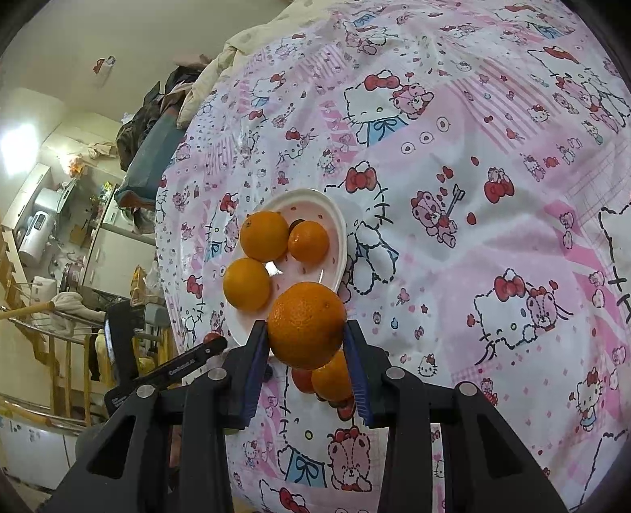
Query: Looking at this photo, what's the depth of the point at (214,138)? I need it in mm.
Result: Approx. 545 mm.
Query: From the viewpoint of this shot, is the point at (101,313) under 600 mm away?
Result: No.
Query: How far off is the point at (283,102) from the point at (214,138)? I need it in mm.
Result: Approx. 232 mm.
Query: How far off is the point at (283,102) from whoever took this picture? I need it in mm.
Result: Approx. 419 mm.
Query: how far apart the point at (458,176) and the point at (151,275)
I need it in mm.
Result: Approx. 2221 mm.
Query: Let me know how far beyond the point at (490,384) the point at (458,176) sits along the viewing direction. I need it in mm.
Result: Approx. 59 mm.
